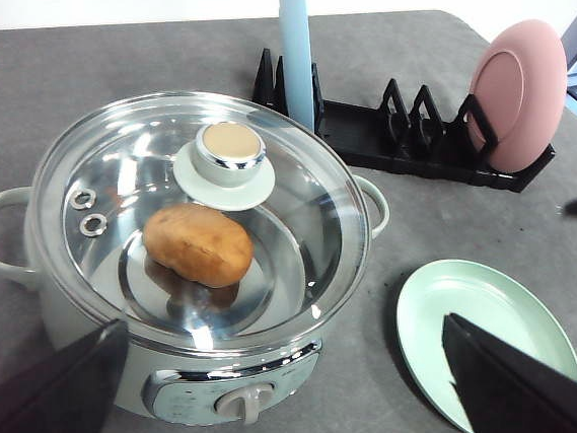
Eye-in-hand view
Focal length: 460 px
- the spot at (371, 44) z distance from camera: 87.6 cm.
- the spot at (347, 412) z distance from camera: 40.9 cm.
- the spot at (65, 221) z distance from camera: 31.0 cm.
- the spot at (503, 309) z distance from camera: 52.1 cm.
- the spot at (59, 126) z distance from camera: 54.0 cm.
